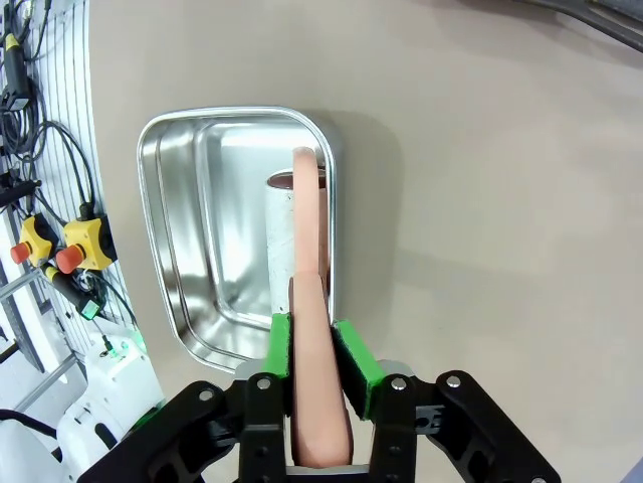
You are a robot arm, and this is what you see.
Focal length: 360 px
Q: How much farther off is the spot at x=65, y=328 than the spot at x=24, y=144 in cm? Round it.
A: 24
Q: How much farther off is the spot at x=351, y=37 than the spot at x=169, y=440 in cm? Round it.
A: 11
Q: How much farther off is the spot at x=604, y=301 than the spot at x=376, y=407 in cm? Round it.
A: 10
Q: Depth of the spot at x=237, y=287 from the viewer in cm? Round it.
A: 29
Q: Measure the spot at x=604, y=301 to the spot at x=169, y=440, straight line. Use cm. Round it.
A: 27
